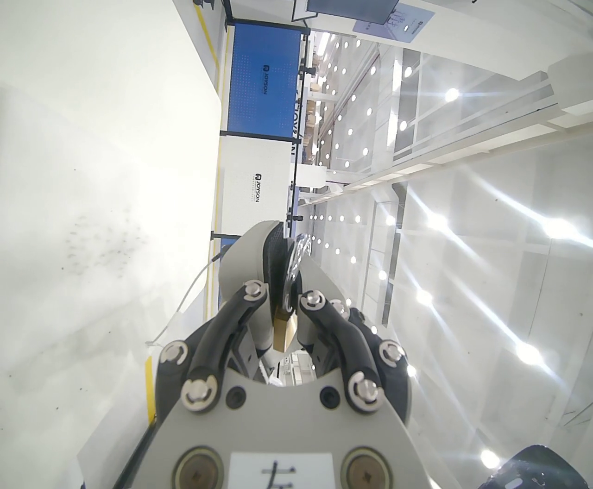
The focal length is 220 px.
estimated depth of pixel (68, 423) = 21.1 cm
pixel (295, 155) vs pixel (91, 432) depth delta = 279.4 cm
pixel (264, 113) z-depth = 293.7 cm
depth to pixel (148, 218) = 33.2 cm
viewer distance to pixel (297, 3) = 206.6 cm
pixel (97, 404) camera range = 26.1 cm
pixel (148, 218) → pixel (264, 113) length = 312.5 cm
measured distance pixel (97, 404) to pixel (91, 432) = 3.4 cm
